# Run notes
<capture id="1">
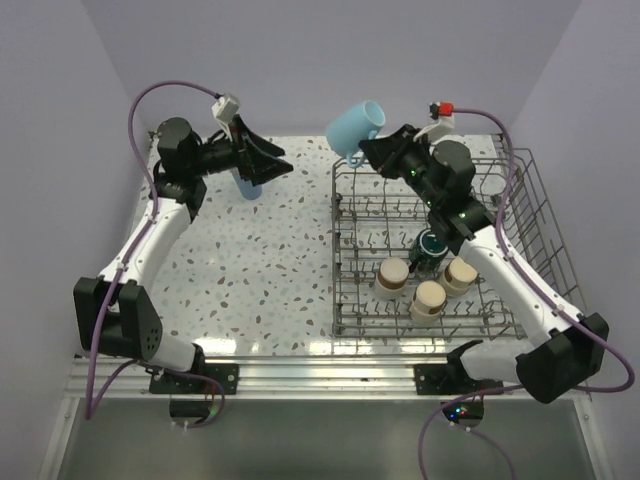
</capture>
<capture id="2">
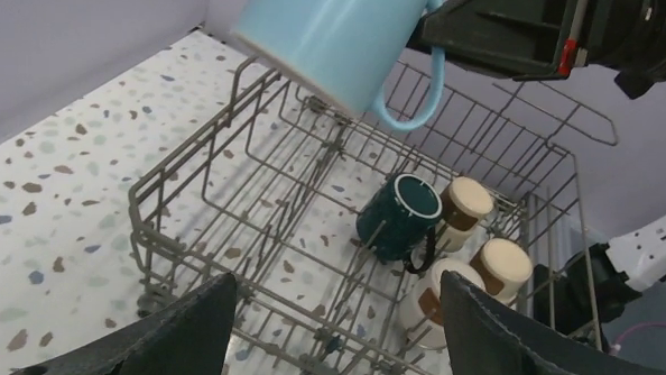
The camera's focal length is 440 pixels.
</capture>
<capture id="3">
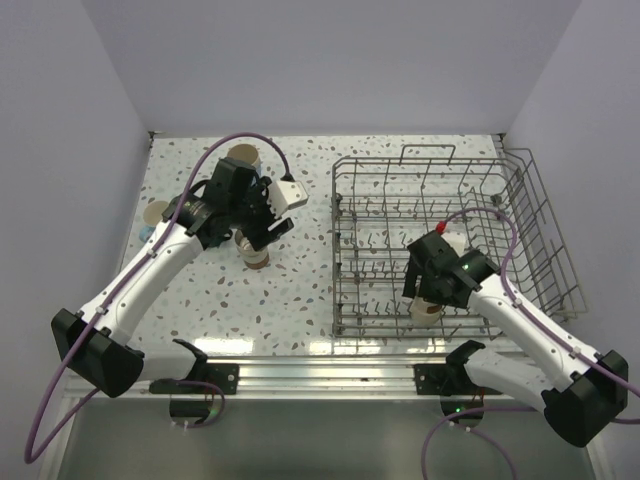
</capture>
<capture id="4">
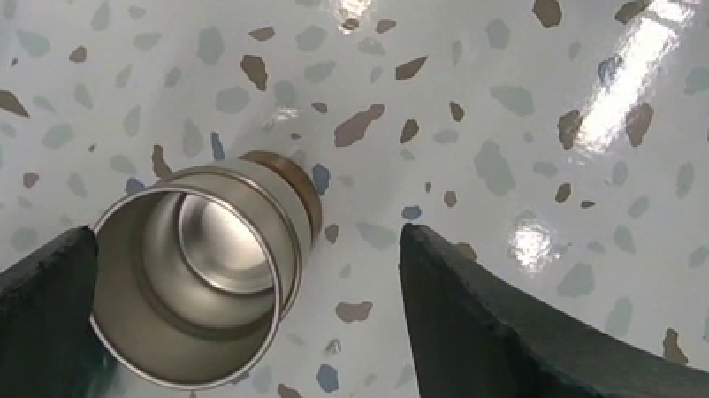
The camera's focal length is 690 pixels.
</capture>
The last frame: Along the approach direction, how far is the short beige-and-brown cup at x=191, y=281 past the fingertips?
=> 8.7 centimetres.
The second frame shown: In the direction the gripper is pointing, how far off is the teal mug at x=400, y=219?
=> 25.8 centimetres.
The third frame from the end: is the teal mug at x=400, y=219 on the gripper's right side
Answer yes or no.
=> Yes.
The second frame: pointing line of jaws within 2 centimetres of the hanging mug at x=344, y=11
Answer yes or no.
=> No.
